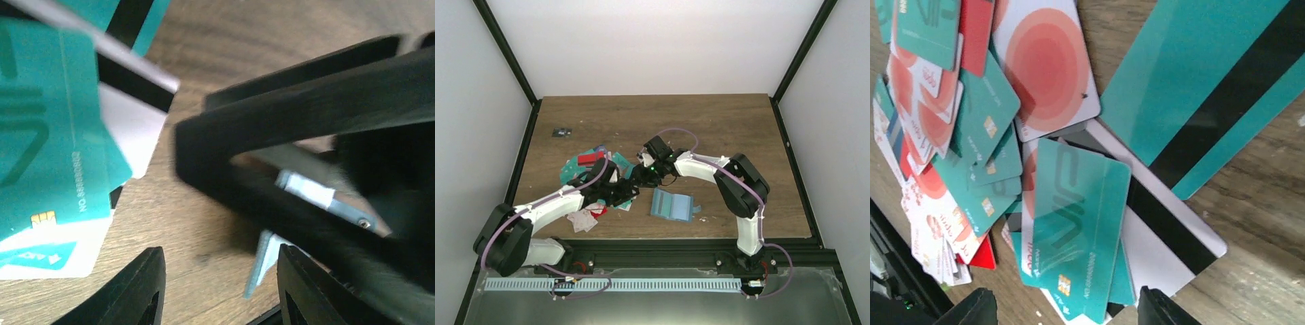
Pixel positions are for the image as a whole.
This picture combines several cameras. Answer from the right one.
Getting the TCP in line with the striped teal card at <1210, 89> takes 2 in to the right and 2 in up.
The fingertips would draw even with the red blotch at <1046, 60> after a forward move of 3 in.
